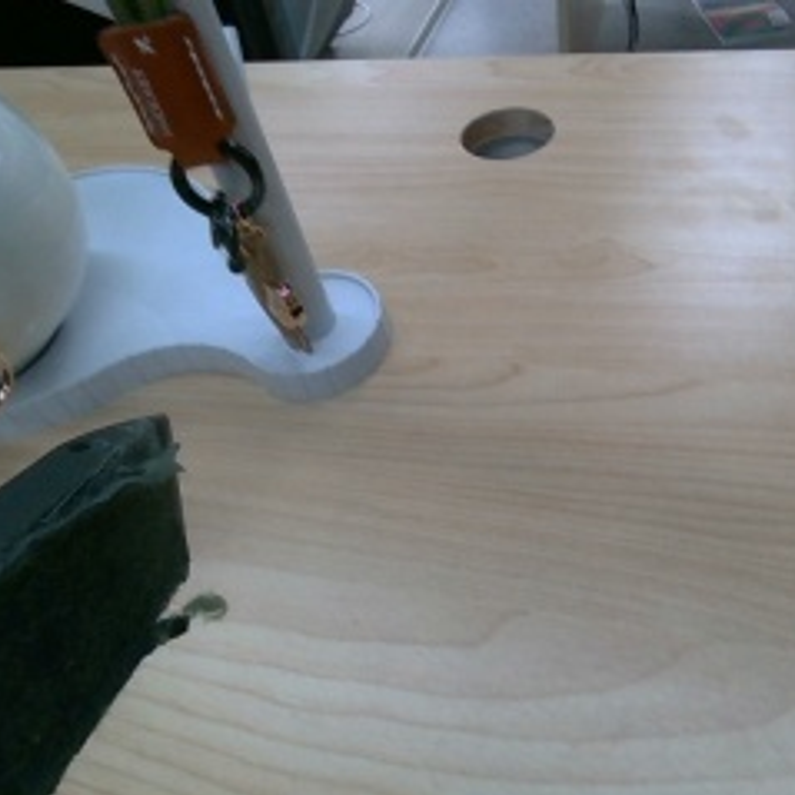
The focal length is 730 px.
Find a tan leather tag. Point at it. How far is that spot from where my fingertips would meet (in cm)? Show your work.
Where the fingertips would meet: at (534, 440), depth ≈ 11.2 cm
Tan leather tag: at (154, 51), depth ≈ 18.2 cm
Ahead = object depth - fingertip depth = 18.2 - 11.2 = 7.0 cm
Right of the fingertips ≈ -9.1 cm
Down from the fingertips ≈ -9.5 cm
Total distance = √(ahead² + right² + down²) = √(7.0² + (-9.1)² + (-9.5)²) = 14.9 cm
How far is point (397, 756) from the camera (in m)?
0.196
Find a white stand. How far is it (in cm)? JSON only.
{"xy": [167, 317], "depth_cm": 30.4}
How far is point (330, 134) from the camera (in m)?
0.405
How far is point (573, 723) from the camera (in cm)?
19.6
